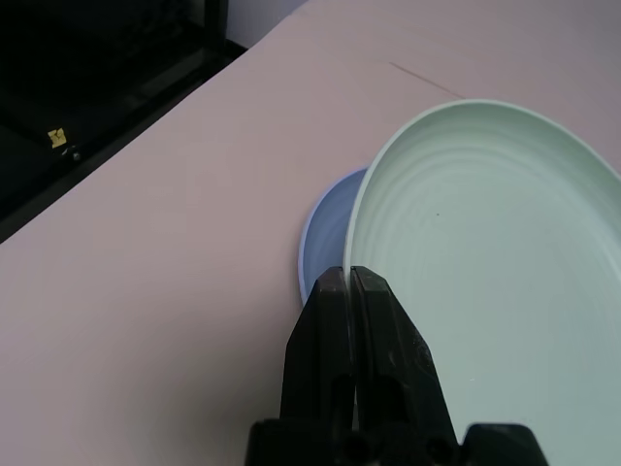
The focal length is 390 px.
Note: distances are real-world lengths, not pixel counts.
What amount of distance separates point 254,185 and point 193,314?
9.8cm

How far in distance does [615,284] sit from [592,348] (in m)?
0.034

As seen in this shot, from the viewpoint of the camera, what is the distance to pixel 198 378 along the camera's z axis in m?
0.179

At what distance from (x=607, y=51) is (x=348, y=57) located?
450 mm

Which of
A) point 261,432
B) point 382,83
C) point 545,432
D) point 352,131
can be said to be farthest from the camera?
point 382,83

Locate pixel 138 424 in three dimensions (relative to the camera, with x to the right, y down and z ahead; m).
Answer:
(-0.076, 0.082, 0.163)

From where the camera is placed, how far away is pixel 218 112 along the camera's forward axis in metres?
0.291

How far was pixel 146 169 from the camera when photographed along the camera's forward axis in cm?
24.4

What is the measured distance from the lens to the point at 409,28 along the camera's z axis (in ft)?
1.502

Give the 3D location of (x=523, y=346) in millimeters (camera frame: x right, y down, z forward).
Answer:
(91, 48, 162)

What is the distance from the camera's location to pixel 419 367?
0.256 ft

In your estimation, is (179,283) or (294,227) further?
(294,227)

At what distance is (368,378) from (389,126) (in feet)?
0.935

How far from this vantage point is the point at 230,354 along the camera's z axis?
18.8 cm

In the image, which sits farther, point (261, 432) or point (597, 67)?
point (597, 67)

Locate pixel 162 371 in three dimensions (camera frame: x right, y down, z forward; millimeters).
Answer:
(-71, 64, 177)

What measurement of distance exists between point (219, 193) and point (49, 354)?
126 millimetres

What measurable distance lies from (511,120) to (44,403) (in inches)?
9.53

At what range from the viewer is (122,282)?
0.648ft

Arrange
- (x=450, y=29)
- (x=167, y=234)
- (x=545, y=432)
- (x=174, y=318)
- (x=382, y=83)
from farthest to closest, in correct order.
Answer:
(x=450, y=29)
(x=382, y=83)
(x=167, y=234)
(x=174, y=318)
(x=545, y=432)

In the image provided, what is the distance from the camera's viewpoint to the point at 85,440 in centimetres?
15.5

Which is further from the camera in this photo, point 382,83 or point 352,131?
point 382,83

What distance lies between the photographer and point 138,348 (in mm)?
181
